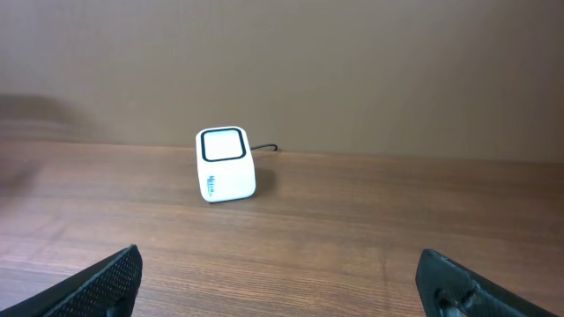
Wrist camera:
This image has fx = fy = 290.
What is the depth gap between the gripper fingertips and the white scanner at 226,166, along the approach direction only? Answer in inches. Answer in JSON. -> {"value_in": 13.5}
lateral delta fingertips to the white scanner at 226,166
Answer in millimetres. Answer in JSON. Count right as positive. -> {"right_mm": -88}
